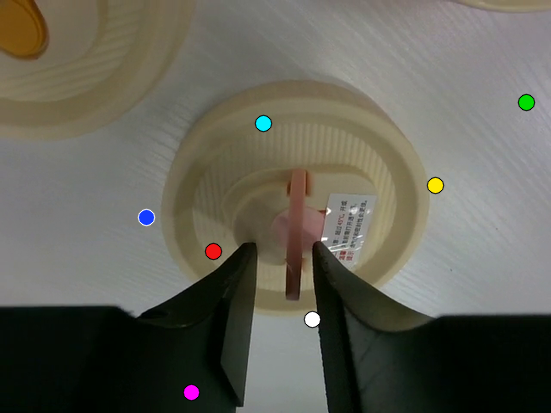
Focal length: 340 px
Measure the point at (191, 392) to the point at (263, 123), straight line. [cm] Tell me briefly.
Looks like 9.0 centimeters.
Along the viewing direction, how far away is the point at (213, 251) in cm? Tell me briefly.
15.7 centimeters.
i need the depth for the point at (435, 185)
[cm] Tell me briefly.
Roughly 15.8 centimeters from the viewpoint.
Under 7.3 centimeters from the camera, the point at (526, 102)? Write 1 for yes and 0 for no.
0
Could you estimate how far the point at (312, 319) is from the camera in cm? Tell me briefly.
It's roughly 20.7 centimeters from the lens.
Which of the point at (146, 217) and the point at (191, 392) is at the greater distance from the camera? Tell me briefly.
The farther one is the point at (146, 217).
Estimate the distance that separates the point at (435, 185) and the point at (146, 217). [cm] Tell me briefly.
I'd say 13.7 centimeters.
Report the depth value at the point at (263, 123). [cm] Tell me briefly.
The point at (263, 123) sits about 12.2 centimeters away.
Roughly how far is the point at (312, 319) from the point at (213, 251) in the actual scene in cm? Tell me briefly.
Around 8.7 centimeters, point to point.
